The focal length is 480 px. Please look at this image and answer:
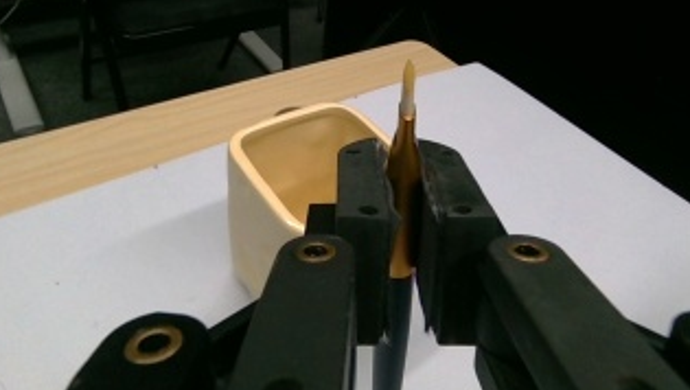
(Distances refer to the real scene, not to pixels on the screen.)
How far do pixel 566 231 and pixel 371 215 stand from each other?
1.167 ft

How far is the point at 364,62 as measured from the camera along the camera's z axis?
567mm

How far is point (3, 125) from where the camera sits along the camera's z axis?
4.130ft

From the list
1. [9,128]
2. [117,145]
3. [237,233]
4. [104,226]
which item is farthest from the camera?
[9,128]

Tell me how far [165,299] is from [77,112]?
1.236m

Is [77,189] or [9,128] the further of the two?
[9,128]

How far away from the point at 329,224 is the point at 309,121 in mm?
185

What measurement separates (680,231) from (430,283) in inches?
16.72

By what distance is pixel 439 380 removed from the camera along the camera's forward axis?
28.4 cm

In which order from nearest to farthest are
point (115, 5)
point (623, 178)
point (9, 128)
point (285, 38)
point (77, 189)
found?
1. point (77, 189)
2. point (623, 178)
3. point (115, 5)
4. point (285, 38)
5. point (9, 128)

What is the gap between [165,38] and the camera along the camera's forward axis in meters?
0.959

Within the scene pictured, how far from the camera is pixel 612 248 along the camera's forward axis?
1.253ft

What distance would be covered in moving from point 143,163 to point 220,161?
69mm

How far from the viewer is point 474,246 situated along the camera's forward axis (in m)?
0.081

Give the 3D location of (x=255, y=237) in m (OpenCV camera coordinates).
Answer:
(-0.046, 0.022, 0.246)

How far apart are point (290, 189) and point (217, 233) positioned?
0.074 metres

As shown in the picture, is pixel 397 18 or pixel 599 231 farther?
pixel 397 18

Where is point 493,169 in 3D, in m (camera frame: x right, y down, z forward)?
(0.137, -0.023, 0.430)

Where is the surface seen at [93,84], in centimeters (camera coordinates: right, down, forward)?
(-74.3, -32.8, 141.4)

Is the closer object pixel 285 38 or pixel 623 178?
pixel 623 178

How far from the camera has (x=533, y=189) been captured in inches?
16.48

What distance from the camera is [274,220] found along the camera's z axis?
21.6cm

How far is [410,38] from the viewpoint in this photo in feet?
4.721
